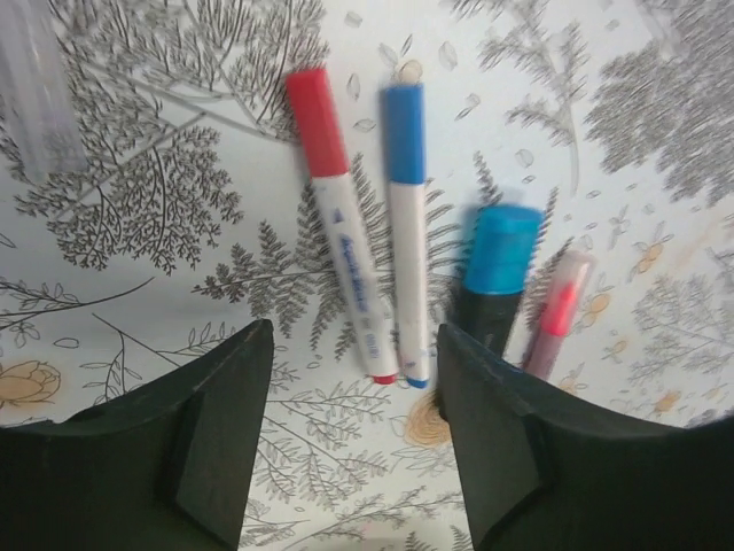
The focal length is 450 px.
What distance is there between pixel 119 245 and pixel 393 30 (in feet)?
0.348

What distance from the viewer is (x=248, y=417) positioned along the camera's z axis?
115 millimetres

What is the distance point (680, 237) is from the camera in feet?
0.740

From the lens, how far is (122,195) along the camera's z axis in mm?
131

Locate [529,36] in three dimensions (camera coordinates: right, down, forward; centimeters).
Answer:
(5.8, -8.2, 15.1)

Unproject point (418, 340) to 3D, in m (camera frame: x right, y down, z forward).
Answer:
(0.024, 0.025, 0.184)

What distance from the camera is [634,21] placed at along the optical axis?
161 mm

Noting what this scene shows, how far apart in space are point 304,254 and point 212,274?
0.032 metres

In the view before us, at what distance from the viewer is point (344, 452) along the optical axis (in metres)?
0.214

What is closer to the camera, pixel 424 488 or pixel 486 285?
pixel 486 285

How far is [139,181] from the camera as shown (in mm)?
131

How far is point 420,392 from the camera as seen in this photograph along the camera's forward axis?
0.695 ft

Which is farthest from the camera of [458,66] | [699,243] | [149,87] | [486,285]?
[699,243]

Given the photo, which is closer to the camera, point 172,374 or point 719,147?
point 172,374

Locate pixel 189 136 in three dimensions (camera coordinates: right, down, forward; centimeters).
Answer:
(-4.9, -4.2, 13.0)

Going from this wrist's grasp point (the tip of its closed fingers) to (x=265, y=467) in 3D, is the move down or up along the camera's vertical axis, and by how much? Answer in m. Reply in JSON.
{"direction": "down", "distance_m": 0.066}

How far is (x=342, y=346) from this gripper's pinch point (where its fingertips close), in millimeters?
36

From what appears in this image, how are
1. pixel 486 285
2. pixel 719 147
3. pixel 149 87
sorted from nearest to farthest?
1. pixel 149 87
2. pixel 486 285
3. pixel 719 147

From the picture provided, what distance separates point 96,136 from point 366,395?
0.142 m

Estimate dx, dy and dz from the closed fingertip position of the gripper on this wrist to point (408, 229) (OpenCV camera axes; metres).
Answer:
(0.019, -0.036, 0.010)

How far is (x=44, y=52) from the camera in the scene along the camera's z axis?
11.0 cm

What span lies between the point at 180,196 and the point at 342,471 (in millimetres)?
152

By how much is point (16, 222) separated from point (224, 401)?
0.084 meters

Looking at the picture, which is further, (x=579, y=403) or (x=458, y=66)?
(x=458, y=66)

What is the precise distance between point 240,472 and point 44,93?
0.108 meters

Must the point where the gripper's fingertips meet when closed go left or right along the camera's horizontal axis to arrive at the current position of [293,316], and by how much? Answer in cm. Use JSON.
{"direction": "left", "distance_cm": 2.3}

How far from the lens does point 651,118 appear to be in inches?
7.27
